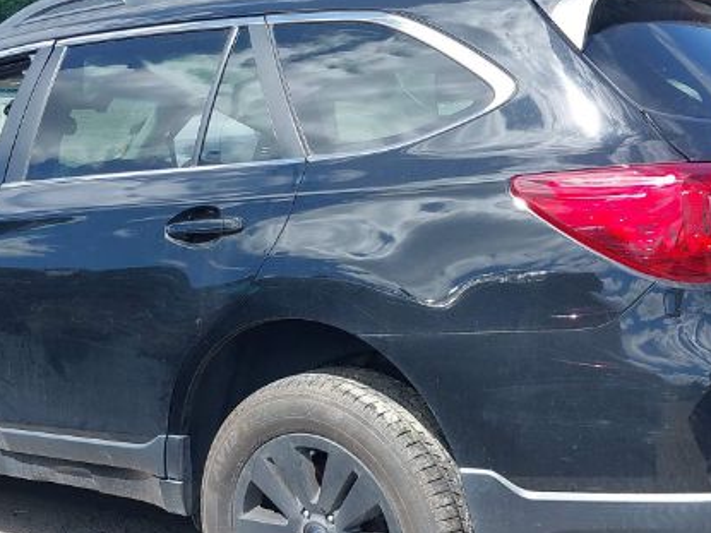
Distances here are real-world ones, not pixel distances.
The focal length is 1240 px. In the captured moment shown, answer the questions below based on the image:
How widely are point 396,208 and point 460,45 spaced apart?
1.59ft

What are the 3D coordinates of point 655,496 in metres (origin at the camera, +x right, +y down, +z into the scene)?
(0.69, 0.53, 2.88)

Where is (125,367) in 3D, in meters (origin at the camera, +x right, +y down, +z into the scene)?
(-0.68, 0.30, 3.64)

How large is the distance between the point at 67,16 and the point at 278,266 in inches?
60.7

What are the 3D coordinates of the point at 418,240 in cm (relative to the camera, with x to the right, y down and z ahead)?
(16, -6, 309)

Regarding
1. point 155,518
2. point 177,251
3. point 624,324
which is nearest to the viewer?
point 624,324

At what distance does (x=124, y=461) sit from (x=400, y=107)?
137 centimetres

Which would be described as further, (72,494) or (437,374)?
(72,494)

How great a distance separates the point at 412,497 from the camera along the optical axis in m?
3.08

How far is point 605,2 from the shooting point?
10.9ft

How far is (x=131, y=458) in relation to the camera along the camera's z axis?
3.71 meters

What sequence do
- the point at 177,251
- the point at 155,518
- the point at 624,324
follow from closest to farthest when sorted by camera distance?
the point at 624,324 < the point at 177,251 < the point at 155,518

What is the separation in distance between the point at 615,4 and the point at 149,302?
5.04 ft

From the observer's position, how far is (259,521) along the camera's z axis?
3.39 meters

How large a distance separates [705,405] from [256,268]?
1203 mm

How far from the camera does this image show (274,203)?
3351 mm

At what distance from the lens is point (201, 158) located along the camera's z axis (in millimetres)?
3622

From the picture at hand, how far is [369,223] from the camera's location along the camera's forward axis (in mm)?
3165

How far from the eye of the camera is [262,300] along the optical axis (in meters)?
3.30

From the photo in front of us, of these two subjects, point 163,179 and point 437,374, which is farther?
point 163,179

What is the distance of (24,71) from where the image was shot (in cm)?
423

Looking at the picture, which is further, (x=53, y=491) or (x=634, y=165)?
(x=53, y=491)

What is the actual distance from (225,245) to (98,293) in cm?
50
